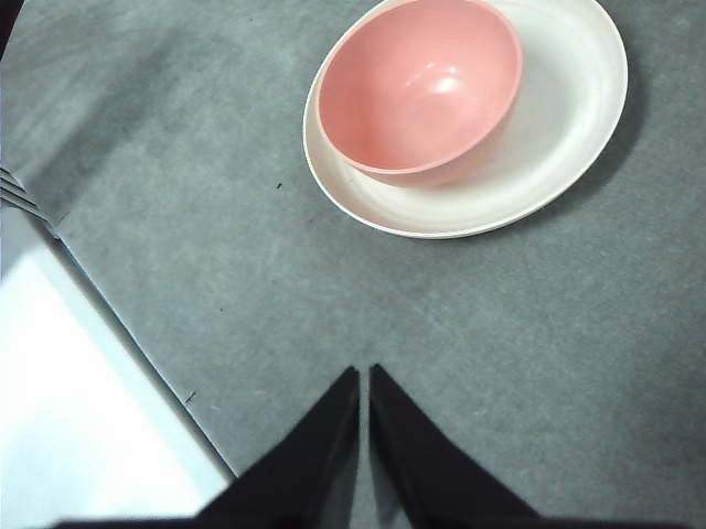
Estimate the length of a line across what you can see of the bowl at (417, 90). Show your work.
Physical size ≈ 11.9 cm
Edges: (317, 93), (515, 93)
Apparent size = 515 - 317 = 198 px
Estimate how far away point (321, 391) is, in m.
0.297
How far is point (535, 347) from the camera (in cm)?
26.4
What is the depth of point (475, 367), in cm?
27.1
